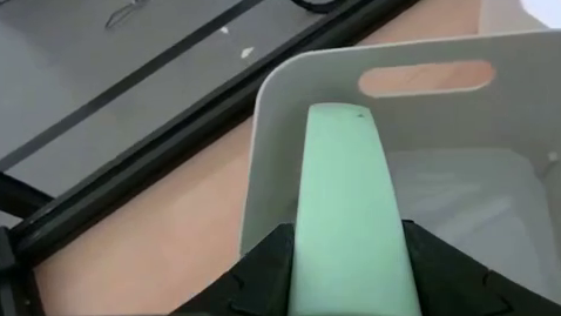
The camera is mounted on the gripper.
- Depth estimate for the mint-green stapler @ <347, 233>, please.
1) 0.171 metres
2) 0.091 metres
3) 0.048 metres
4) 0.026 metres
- 2
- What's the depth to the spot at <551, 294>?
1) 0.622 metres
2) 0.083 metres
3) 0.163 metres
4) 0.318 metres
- 3
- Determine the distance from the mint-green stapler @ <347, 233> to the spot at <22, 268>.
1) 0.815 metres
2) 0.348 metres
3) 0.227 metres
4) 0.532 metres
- 3
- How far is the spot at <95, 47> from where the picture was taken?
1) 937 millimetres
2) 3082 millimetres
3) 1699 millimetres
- 3
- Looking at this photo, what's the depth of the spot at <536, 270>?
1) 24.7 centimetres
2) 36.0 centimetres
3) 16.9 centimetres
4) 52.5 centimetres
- 3
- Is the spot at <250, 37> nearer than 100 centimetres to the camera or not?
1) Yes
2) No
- 2
